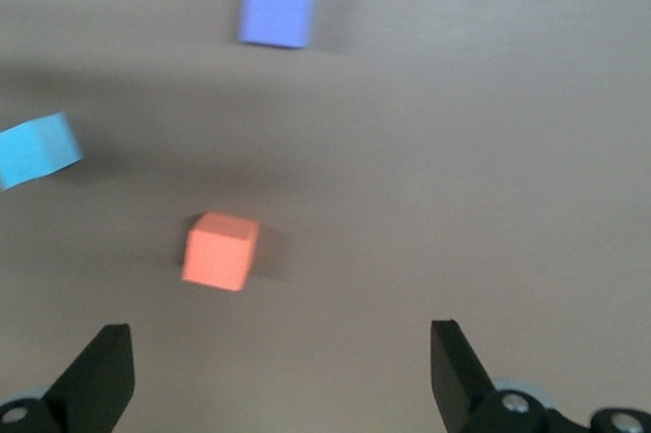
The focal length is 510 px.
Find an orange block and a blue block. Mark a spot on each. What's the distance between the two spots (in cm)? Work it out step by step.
Orange block: at (223, 239), depth ≈ 54.1 cm
Blue block: at (33, 150), depth ≈ 52.8 cm
Gap in the image plane ≈ 21.9 cm
Depth gap = 54.1 - 52.8 = 1.3 cm
Total distance = √(gap in the image plane² + depth gap²) = √(21.9² + 1.3²) = 21.9 cm
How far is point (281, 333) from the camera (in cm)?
62.6
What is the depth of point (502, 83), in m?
0.54
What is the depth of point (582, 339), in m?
0.60
